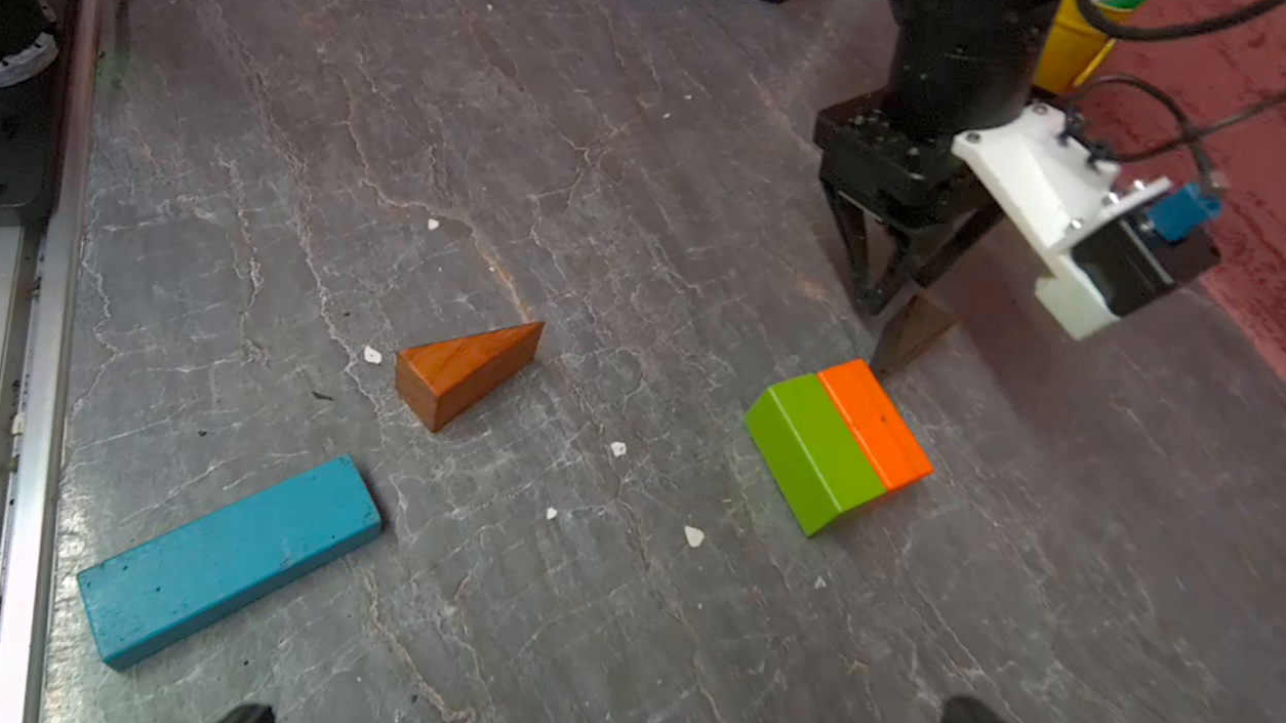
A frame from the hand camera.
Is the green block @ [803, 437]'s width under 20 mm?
Nope.
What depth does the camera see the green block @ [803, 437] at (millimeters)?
It's about 306 mm away.
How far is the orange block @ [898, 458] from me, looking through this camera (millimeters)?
About 313 mm.
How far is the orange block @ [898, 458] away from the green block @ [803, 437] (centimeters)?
It comes to 4.7 cm.
